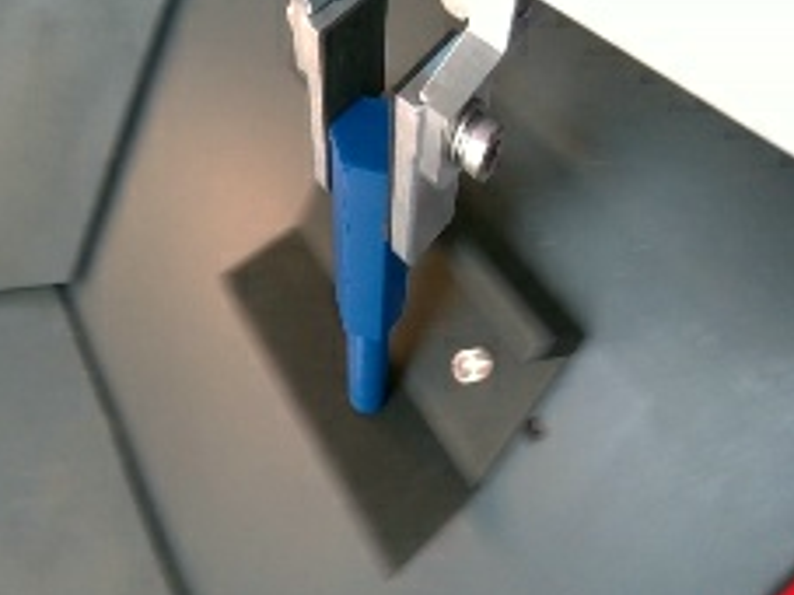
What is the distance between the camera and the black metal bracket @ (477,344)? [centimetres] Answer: 20.1 centimeters
